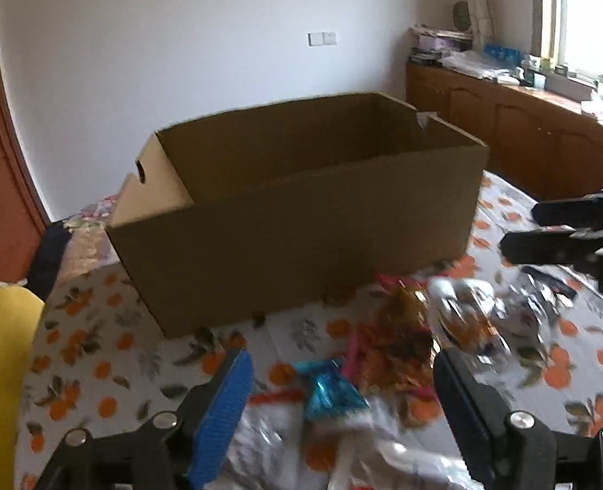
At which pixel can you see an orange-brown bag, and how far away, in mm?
[401,342], 222 mm

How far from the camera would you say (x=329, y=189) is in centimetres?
22.6

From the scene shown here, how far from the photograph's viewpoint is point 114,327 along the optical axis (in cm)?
29.3

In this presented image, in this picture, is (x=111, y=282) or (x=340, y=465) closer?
(x=340, y=465)

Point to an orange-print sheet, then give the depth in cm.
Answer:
(93, 374), 24.7 cm

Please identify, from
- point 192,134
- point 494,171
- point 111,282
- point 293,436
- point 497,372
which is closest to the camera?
point 293,436

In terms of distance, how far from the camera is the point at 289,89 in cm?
188.3

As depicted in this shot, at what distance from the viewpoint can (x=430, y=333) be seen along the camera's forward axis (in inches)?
8.52

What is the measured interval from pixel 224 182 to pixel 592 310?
0.47 m

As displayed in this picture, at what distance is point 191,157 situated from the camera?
412 mm

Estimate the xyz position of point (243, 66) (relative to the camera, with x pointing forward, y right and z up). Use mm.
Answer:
(1728, -363, 1041)

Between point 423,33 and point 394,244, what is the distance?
2103 millimetres

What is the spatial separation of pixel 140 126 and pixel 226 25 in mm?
756

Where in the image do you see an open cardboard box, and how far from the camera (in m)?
(293,212), 0.230 m

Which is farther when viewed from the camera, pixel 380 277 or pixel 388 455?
pixel 380 277

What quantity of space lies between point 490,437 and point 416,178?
0.21 metres

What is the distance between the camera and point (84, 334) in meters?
0.29

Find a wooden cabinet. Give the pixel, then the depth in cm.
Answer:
(537, 125), 115.4 cm

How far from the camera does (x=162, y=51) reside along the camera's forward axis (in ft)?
5.00

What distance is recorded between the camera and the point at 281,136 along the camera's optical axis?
0.43 metres

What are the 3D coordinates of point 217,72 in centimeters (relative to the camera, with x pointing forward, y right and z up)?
(170.0, -51.0, 99.5)
